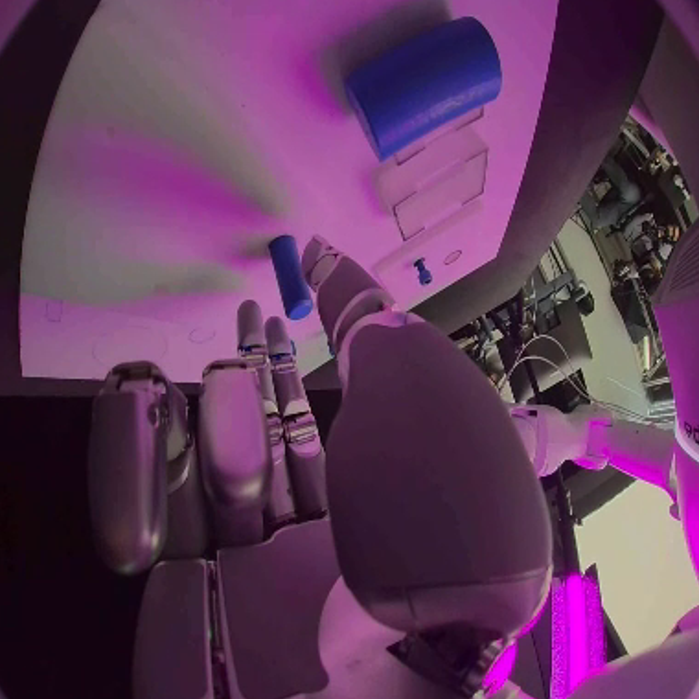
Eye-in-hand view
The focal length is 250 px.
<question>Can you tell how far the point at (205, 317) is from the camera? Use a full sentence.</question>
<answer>The camera sees the point at (205, 317) at a depth of 17.6 centimetres.</answer>
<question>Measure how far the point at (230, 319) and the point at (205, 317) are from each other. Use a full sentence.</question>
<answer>The actual distance between the point at (230, 319) and the point at (205, 317) is close to 2.4 centimetres.</answer>
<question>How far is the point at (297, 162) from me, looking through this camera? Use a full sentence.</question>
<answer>In camera coordinates, the point at (297, 162) has a depth of 11.0 centimetres.</answer>
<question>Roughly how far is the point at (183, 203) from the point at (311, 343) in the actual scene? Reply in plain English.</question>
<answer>Straight-line distance, the point at (183, 203) to the point at (311, 343): 22.9 centimetres.</answer>
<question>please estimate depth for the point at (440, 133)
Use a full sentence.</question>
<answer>Measured from the camera, the point at (440, 133) is 10.8 centimetres away.</answer>
